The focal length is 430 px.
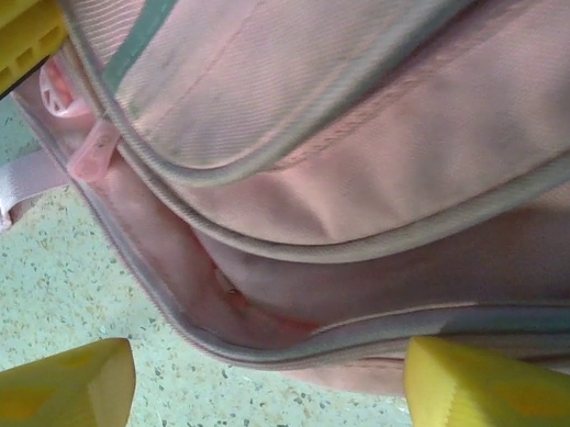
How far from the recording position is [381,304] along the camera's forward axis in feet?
0.375

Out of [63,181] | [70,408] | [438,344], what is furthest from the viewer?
[63,181]

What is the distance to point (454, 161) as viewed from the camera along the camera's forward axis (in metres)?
0.088

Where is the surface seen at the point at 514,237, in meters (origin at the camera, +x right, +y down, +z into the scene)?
(0.051, 0.005, 0.098)

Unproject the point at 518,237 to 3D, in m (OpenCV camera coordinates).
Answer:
(0.052, 0.005, 0.098)

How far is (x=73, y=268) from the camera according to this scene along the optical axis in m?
0.231

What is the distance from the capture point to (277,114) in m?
0.092

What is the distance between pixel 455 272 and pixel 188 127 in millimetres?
74

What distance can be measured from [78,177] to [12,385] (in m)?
0.099

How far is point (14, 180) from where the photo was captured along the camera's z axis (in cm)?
23.6

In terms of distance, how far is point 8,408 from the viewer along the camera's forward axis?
0.070 metres

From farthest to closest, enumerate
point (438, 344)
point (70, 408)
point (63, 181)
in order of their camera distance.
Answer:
1. point (63, 181)
2. point (438, 344)
3. point (70, 408)

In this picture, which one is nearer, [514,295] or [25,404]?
[25,404]

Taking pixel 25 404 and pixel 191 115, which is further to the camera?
pixel 191 115

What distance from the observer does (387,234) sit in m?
0.102

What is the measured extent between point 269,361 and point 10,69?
122 millimetres

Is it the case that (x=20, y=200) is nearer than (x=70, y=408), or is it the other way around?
(x=70, y=408)

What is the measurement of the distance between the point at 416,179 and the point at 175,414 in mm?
175

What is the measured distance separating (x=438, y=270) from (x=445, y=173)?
0.028 m

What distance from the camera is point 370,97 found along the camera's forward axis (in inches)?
3.45

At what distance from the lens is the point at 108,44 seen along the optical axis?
120mm

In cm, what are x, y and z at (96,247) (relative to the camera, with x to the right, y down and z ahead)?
(-10.1, 1.8, 22.4)

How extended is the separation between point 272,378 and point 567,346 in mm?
124
